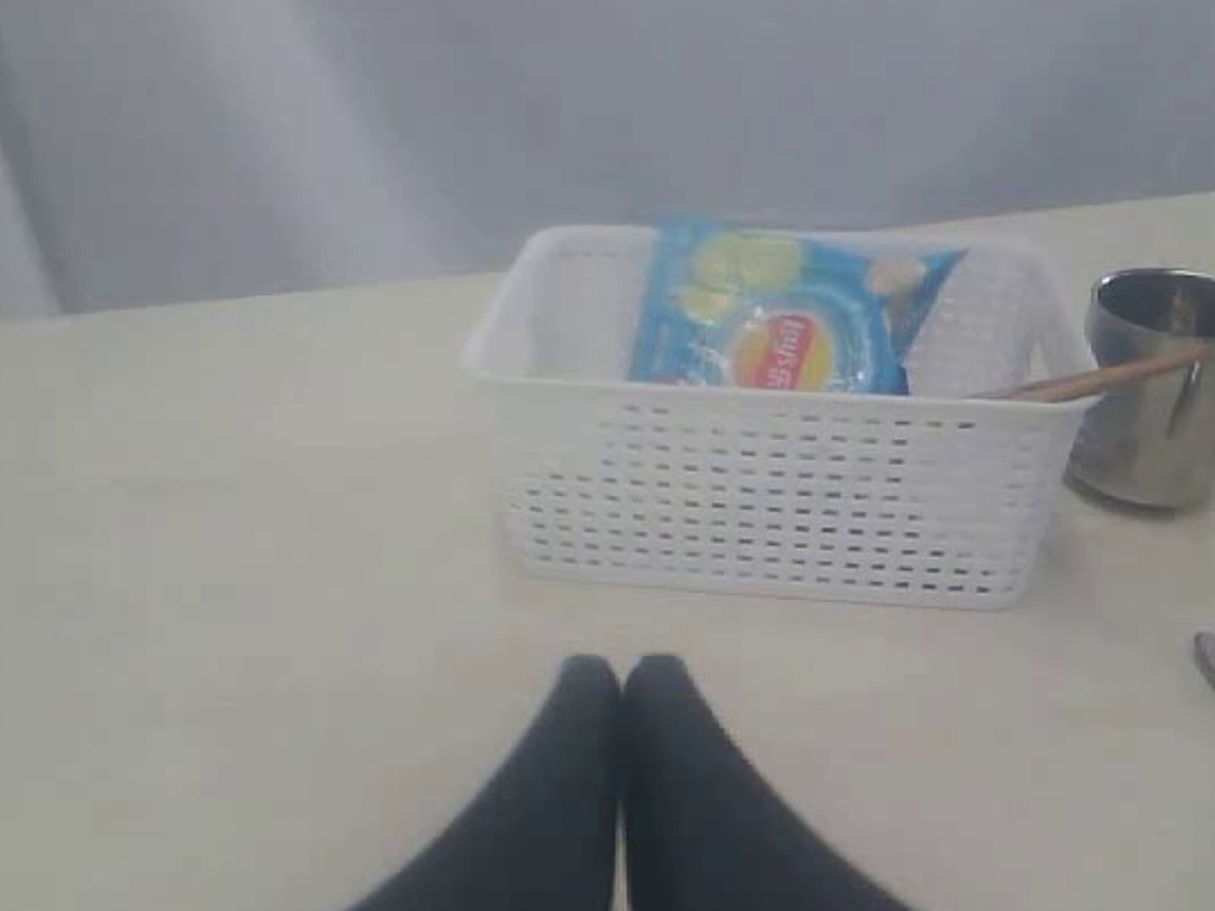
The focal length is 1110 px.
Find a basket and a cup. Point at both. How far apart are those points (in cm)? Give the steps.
Basket: at (767, 501), depth ≈ 39.4 cm
Cup: at (1173, 386), depth ≈ 41.2 cm
Offset in the image plane ≈ 15.7 cm
Depth offset = 41.2 - 39.4 = 1.8 cm
Straight-line distance = √(offset in the image plane² + depth offset²) = √(15.7² + 1.8²) = 15.8 cm
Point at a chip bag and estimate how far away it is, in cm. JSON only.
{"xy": [781, 310], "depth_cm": 45.4}
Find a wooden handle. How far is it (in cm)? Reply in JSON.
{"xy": [1074, 382], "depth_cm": 37.6}
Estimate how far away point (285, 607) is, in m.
0.427
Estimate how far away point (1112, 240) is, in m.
0.713
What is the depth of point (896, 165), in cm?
74.8
